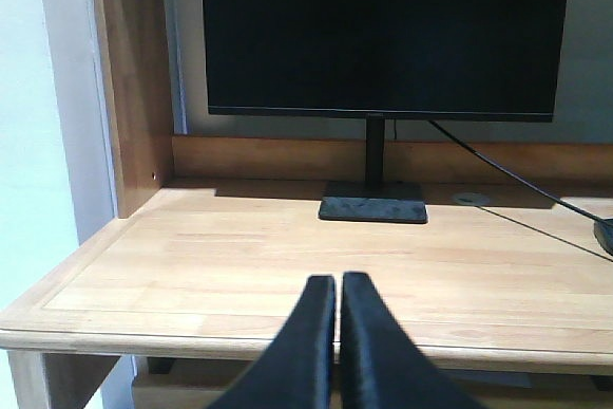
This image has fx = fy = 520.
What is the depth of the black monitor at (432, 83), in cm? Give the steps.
Physical span ≈ 52.2 cm
Edge pixels: (207, 83), (556, 83)
Apparent span = 556 − 207 = 349 px
Depth = focal length × physical span / apparent span = 520 × 52.2 / 349 = 77.8 cm
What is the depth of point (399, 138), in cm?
96.1
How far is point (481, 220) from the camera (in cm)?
80.6
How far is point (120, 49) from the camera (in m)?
0.761
